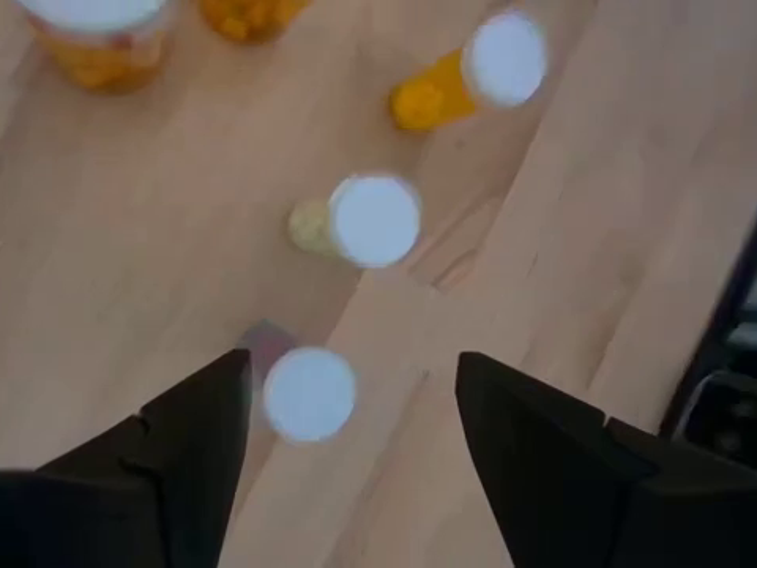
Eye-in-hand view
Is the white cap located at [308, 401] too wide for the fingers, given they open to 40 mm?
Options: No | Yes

No

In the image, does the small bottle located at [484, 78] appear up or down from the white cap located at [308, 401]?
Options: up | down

up

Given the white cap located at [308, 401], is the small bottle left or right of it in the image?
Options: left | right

right

